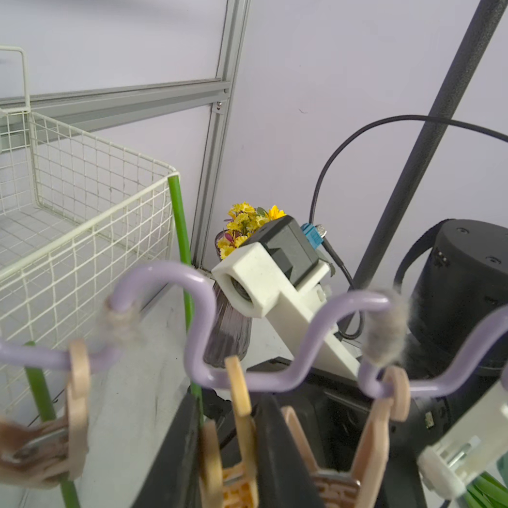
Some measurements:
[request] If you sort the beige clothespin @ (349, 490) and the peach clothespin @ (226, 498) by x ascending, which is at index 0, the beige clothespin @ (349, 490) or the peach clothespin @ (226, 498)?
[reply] the peach clothespin
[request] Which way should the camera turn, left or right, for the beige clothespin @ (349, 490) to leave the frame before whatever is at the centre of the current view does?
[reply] left
